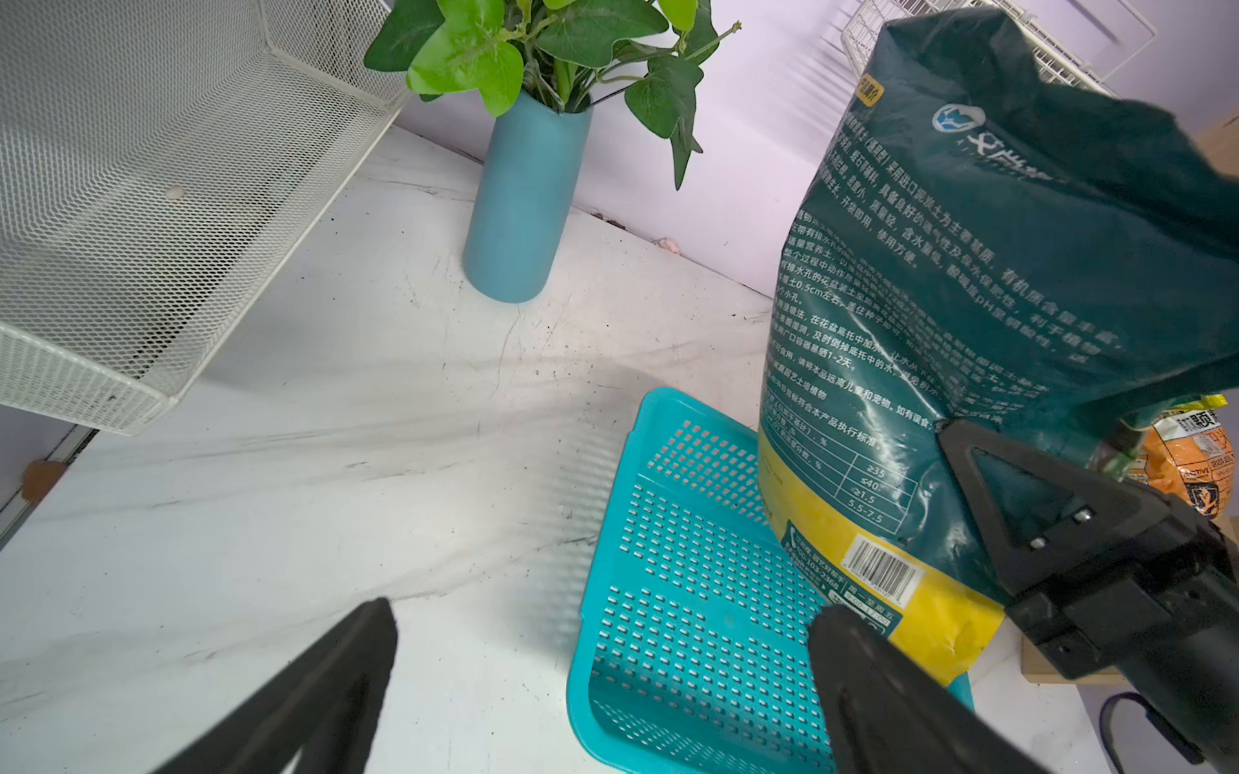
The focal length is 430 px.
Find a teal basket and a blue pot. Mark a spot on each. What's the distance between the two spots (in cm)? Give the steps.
Teal basket: at (690, 681), depth ≈ 38.5 cm
Blue pot: at (535, 151), depth ≈ 35.8 cm
Difference across the image ≈ 44.7 cm
Depth difference = 38.5 - 35.8 = 2.7 cm
Straight-line distance = √(difference across the image² + depth difference²) = √(44.7² + 2.7²) = 44.8 cm
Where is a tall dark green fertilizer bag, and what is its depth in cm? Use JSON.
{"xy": [1008, 272], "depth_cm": 18.3}
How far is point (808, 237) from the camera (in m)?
0.255
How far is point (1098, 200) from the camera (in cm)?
16.7
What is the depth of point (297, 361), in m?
0.383
